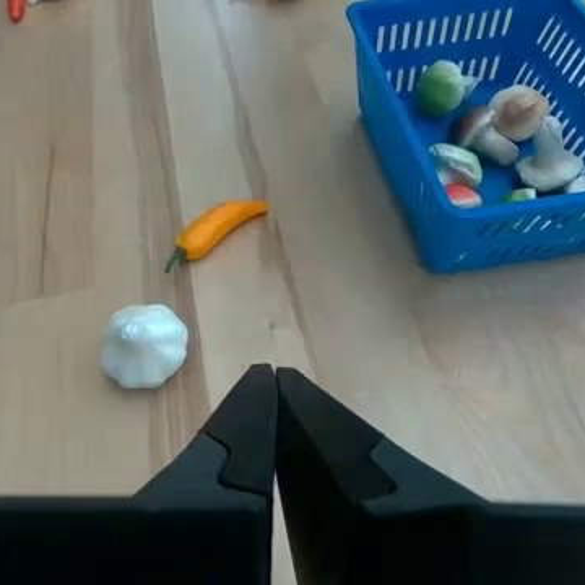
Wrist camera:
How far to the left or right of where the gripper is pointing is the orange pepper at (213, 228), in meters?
Left: 0.018 m
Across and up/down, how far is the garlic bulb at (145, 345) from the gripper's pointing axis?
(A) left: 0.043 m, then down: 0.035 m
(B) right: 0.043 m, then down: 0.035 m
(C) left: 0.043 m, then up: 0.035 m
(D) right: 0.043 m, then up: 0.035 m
(A)
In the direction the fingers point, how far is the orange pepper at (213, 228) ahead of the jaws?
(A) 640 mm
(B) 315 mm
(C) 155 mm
(C)
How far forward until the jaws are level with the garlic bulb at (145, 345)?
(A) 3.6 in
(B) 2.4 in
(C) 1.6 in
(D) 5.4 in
(A)
